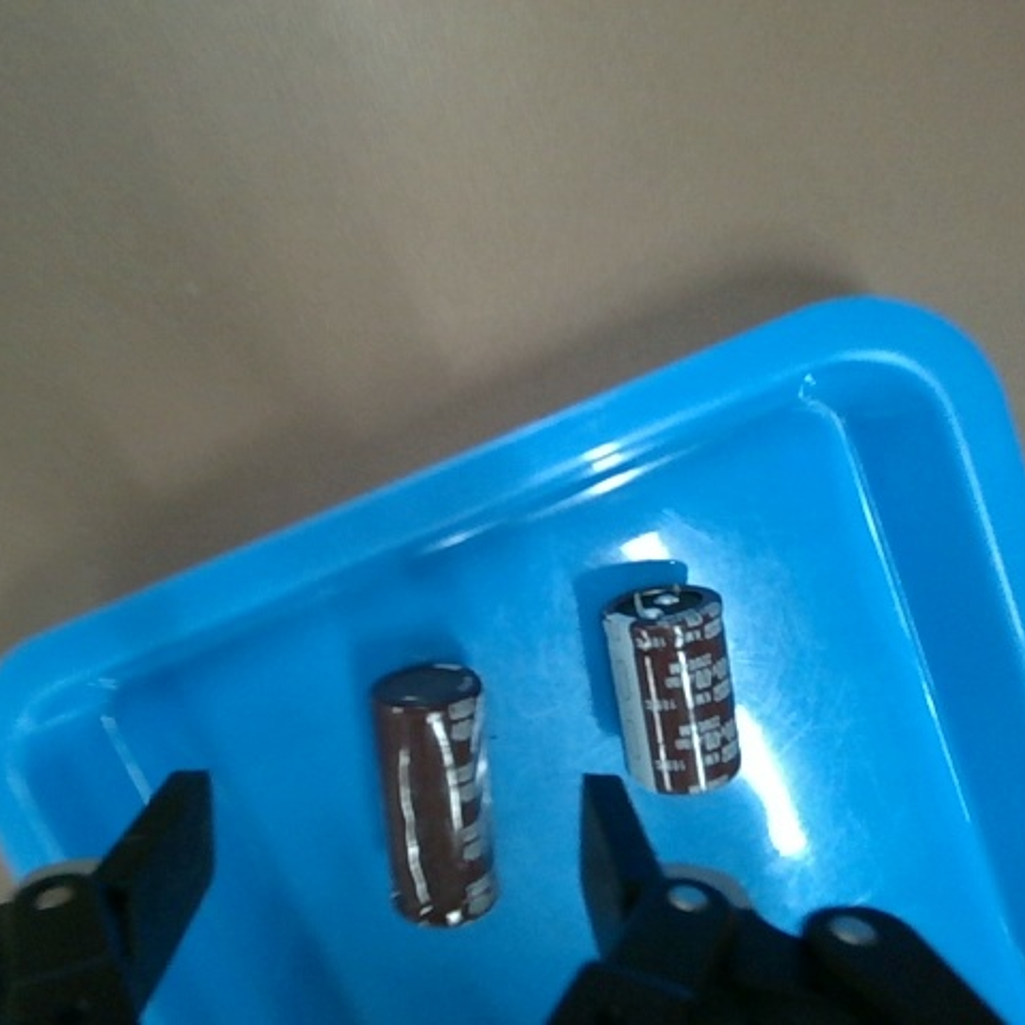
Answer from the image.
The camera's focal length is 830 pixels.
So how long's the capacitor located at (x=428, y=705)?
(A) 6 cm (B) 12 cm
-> A
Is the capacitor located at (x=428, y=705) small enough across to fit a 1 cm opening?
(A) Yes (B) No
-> B
